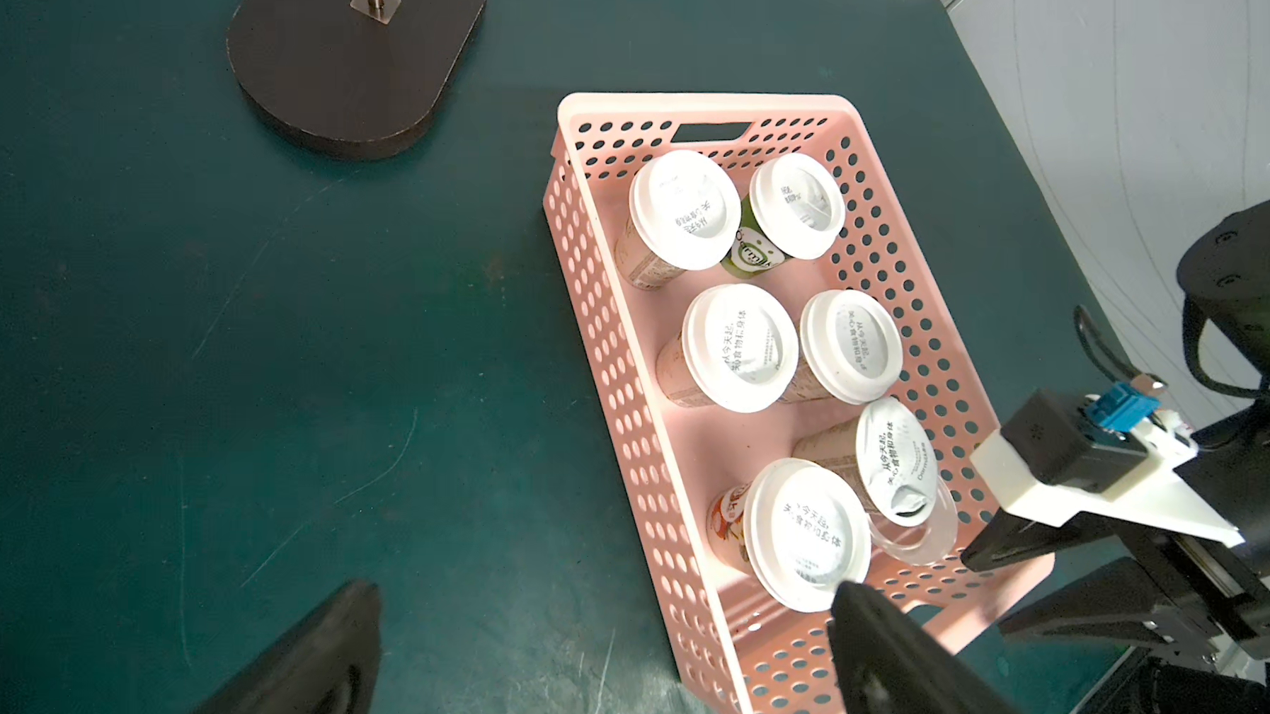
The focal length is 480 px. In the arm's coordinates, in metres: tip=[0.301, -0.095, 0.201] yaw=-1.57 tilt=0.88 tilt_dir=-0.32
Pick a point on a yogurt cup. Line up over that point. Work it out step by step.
Yogurt cup: at (730, 359)
Where the gripper would land: (485, 560)
Gap right in the image: about 0.119 m
Gap up in the image: about 0.100 m
Image right, in the arm's axes = (cos(yaw), sin(yaw)) = (cos(-1.57), sin(-1.57)) = (0.001, -1.000)
Image up, in the arm's axes = (-sin(yaw), cos(yaw)) = (1.000, 0.001)
Move = gap right * image right + gap up * image up = 0.119 * (0.001, -1.000) + 0.100 * (1.000, 0.001) = (0.100, -0.119) m
Goal = tip + move = (0.301, -0.095) + (0.100, -0.119) = (0.401, -0.214) m
Distance to move = sqrt(0.100^2 + (-0.119)^2) = 0.155 m
Lined up already (within 0.02 m)? 0.155 >= 0.02, so no
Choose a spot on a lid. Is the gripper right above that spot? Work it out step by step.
Lid: at (792, 188)
Where the gripper would land: (485, 560)
Gap right in the image: about 0.178 m
Gap up in the image: about 0.221 m
Image right, in the arm's axes = (cos(yaw), sin(yaw)) = (cos(-1.57), sin(-1.57)) = (0.001, -1.000)
Image up, in the arm's axes = (-sin(yaw), cos(yaw)) = (1.000, 0.001)
Move = gap right * image right + gap up * image up = 0.178 * (0.001, -1.000) + 0.221 * (1.000, 0.001) = (0.221, -0.178) m
Goal = tip + move = (0.301, -0.095) + (0.221, -0.178) = (0.522, -0.273) m
Distance to move = sqrt(0.221^2 + (-0.178)^2) = 0.284 m
Lined up (within 0.02 m)? 0.284 >= 0.02, so no
